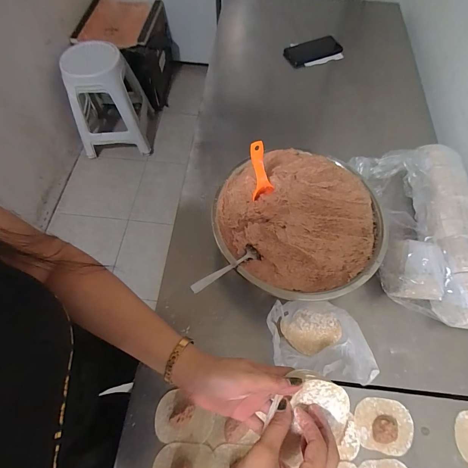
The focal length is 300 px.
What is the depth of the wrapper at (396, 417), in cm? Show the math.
Edge pixels: (355, 426), (414, 426)
Actual size ≈ 9.0 cm
Apparent size = 414 − 355 = 59 px
Distance = focal length × actual size ÷ apparent size = 300 × 9.0 ÷ 59 = 45.8 cm
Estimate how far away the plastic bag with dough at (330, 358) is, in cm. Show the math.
Edge pixels: (266, 324), (372, 353)
Actual size ≈ 17.5 cm
Apparent size = √((372 − 266)² + (353 − 324)²) = 110 px
Distance = focal length × actual size ÷ apparent size = 300 × 17.5 ÷ 110 = 47.7 cm
